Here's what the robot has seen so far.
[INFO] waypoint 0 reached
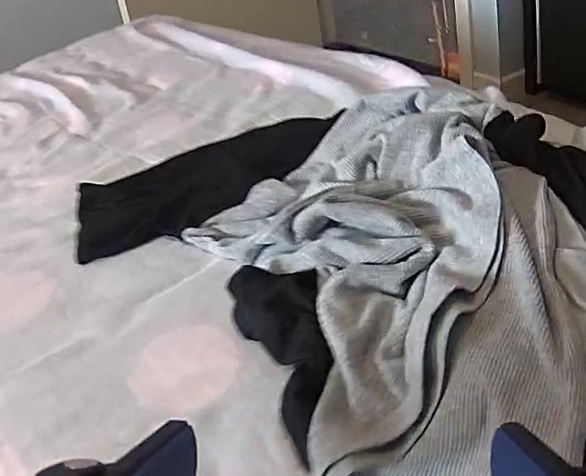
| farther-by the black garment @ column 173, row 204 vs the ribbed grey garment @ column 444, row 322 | 23 centimeters |
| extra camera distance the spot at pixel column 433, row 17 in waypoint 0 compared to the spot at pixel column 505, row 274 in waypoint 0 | 281 centimeters |
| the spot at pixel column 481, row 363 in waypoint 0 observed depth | 27 centimeters |
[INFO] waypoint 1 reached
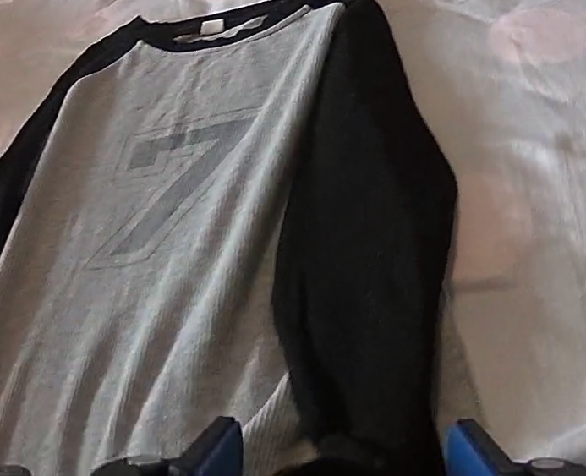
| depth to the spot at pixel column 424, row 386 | 23 centimeters |
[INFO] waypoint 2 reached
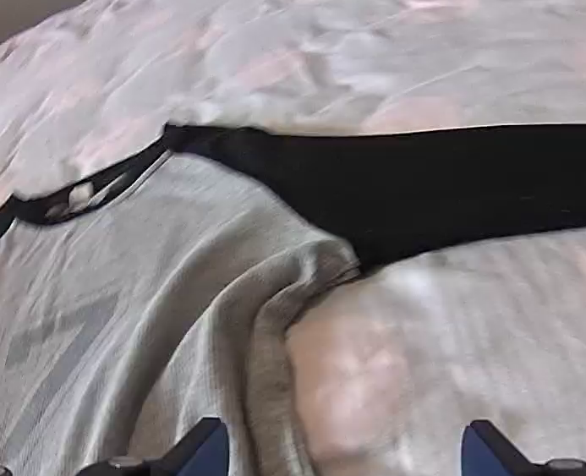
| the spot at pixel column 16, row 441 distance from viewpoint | 31 centimeters |
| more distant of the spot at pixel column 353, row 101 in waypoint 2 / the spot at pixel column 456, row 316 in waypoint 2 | the spot at pixel column 353, row 101 in waypoint 2 |
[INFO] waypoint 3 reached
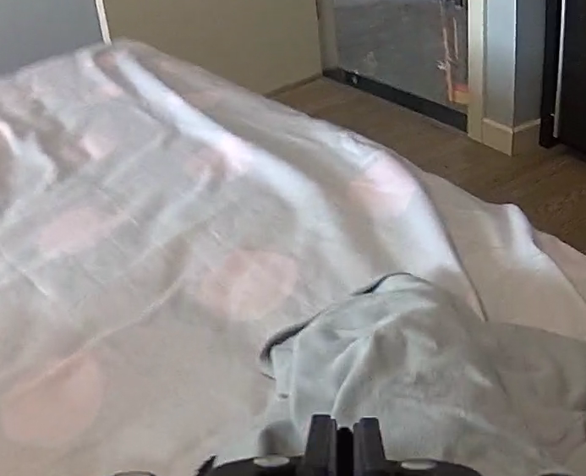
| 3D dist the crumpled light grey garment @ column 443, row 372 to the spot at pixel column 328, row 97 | 191 centimeters |
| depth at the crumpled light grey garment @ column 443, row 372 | 25 centimeters |
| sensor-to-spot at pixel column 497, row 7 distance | 142 centimeters |
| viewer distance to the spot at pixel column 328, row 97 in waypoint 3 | 209 centimeters |
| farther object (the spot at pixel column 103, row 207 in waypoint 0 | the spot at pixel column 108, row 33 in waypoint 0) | the spot at pixel column 108, row 33 in waypoint 0 |
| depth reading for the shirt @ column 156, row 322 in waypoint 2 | 32 centimeters |
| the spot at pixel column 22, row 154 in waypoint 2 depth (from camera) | 62 centimeters |
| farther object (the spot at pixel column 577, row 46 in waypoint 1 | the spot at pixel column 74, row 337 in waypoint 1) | the spot at pixel column 577, row 46 in waypoint 1 |
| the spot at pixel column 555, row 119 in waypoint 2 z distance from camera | 34 centimeters |
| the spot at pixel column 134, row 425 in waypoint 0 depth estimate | 34 centimeters |
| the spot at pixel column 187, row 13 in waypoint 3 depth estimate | 178 centimeters |
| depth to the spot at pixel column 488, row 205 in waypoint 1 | 31 centimeters |
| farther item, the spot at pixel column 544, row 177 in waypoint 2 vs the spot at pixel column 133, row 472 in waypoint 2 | the spot at pixel column 544, row 177 in waypoint 2 |
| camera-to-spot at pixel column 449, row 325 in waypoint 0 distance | 28 centimeters |
